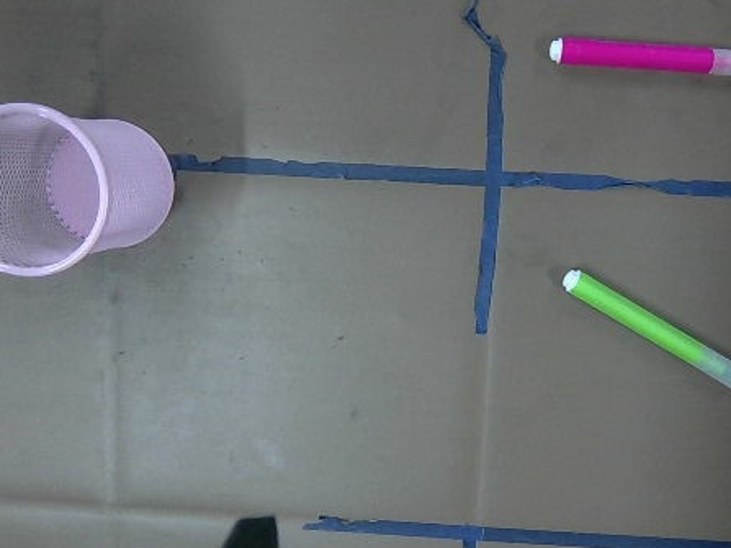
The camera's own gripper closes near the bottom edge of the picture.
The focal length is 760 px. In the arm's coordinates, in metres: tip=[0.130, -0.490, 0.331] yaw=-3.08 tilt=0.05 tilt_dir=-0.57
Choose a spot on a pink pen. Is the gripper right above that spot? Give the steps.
Pink pen: pixel (571, 51)
Spot straight below the gripper: (489, 311)
Gap right in the image ≈ 0.052 m
Gap up in the image ≈ 0.162 m
Image right, in the arm's axes = (cos(yaw), sin(yaw)) = (cos(-3.08), sin(-3.08)) = (-0.998, -0.062)
Image up, in the arm's axes = (-sin(yaw), cos(yaw)) = (0.062, -0.998)
Move = gap right × image right + gap up × image up = 0.052 × (-0.998, -0.062) + 0.162 × (0.062, -0.998) = (-0.042, -0.165) m
Target = tip + move = (0.130, -0.490) + (-0.042, -0.165) = (0.088, -0.655) m
Length of the move = √((-0.042)² + (-0.165)²) = 0.170 m
Lined up (within 0.02 m)? 0.170 ≥ 0.02, so no
